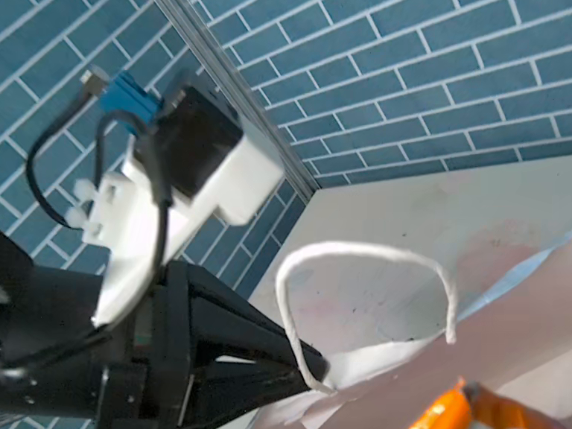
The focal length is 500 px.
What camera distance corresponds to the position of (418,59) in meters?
0.706

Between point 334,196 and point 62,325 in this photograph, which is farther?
point 334,196

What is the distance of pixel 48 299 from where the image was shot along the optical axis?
194 millimetres

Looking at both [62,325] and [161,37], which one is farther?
[161,37]

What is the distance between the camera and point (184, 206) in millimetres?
179

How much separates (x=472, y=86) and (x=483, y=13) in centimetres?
10.3

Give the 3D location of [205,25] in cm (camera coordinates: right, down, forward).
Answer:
(-13.0, -29.3, 89.2)

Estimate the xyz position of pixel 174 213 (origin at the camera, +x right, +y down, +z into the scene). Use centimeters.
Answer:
(-3.8, 0.1, 17.9)

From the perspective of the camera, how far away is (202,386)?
0.231m

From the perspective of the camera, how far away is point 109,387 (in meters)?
0.167

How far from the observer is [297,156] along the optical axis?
3.337 ft

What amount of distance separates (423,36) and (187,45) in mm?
418

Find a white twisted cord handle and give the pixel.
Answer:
(366, 251)

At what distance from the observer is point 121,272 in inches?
7.57

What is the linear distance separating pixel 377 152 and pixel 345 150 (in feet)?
0.221

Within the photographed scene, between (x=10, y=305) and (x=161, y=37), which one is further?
(x=161, y=37)

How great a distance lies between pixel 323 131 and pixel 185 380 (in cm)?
77.3

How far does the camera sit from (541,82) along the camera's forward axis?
629 millimetres
